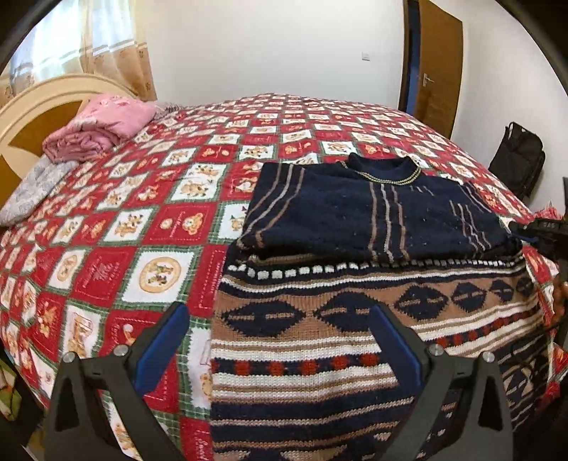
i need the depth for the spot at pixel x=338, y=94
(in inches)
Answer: About 65.4in.
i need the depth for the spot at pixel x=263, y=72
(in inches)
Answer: About 59.0in.
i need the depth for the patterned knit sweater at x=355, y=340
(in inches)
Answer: About 5.8in.
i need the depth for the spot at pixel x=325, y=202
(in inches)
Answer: About 9.6in.
